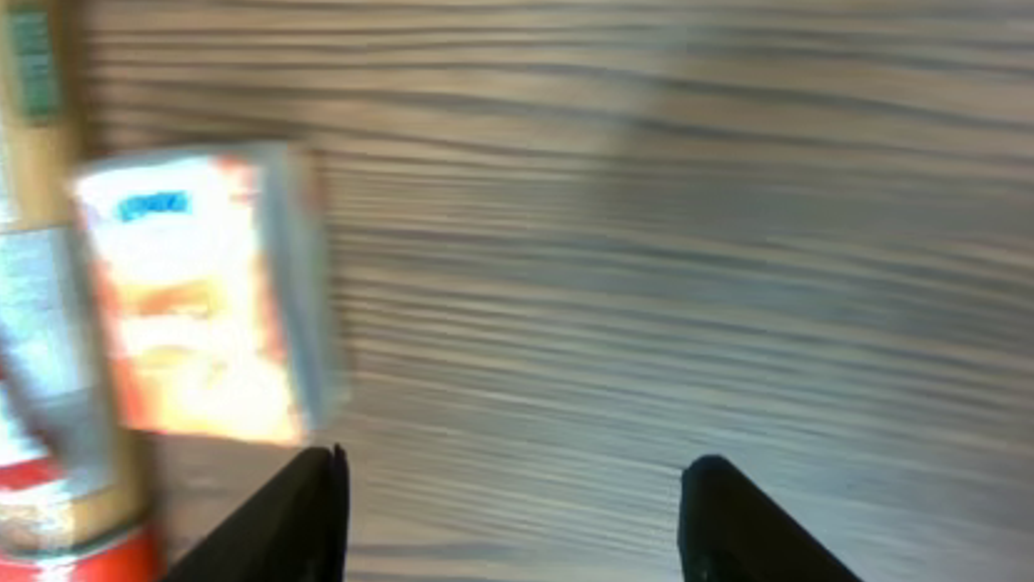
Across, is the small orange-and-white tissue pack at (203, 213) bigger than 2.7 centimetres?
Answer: Yes
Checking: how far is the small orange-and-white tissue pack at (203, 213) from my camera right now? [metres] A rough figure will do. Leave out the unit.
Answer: 0.19
